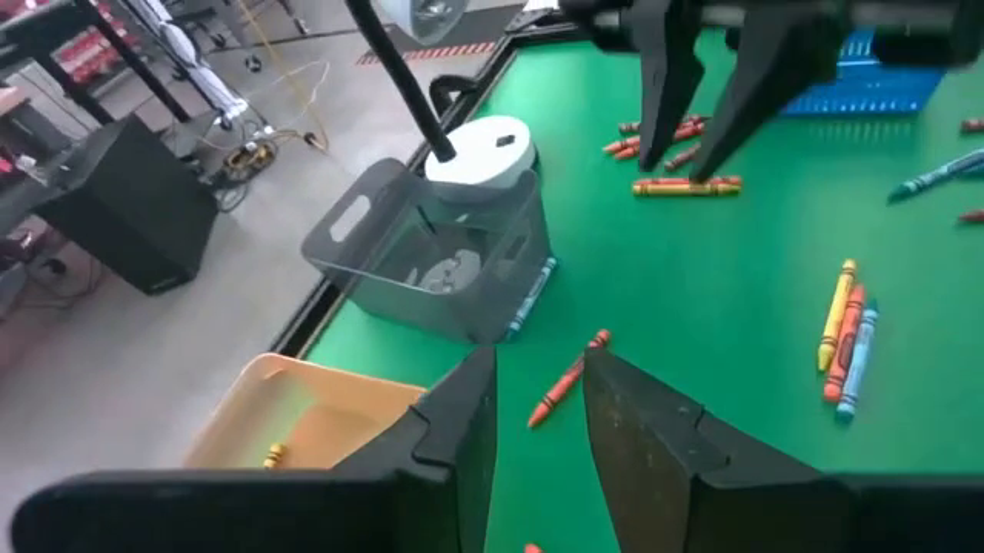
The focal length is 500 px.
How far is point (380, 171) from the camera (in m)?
0.501
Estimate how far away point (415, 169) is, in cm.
60.0
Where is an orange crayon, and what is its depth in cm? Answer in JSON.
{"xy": [855, 300], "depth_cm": 33.0}
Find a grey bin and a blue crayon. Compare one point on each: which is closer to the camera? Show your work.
Grey bin: at (435, 260), depth ≈ 50.3 cm
Blue crayon: at (866, 329), depth ≈ 31.5 cm
Compare the depths: 31.5 < 50.3
Closer to the camera: blue crayon
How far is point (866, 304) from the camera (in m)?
0.331
